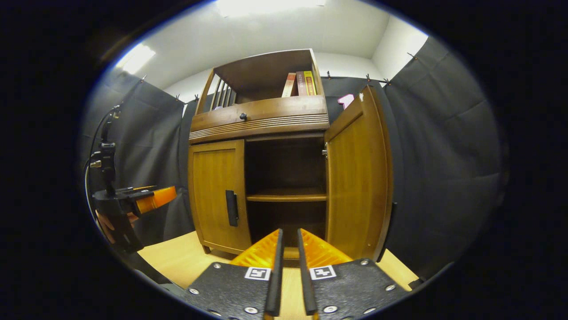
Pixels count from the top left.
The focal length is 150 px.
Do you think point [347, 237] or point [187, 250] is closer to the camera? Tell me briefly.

It's point [347, 237].

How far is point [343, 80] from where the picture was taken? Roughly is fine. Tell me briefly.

94 centimetres or so.

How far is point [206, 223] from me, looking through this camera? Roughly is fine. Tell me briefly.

I'd say 49 centimetres.

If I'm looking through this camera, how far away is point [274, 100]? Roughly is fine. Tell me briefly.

48 centimetres.

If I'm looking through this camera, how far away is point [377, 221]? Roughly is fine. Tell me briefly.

Roughly 14 centimetres.

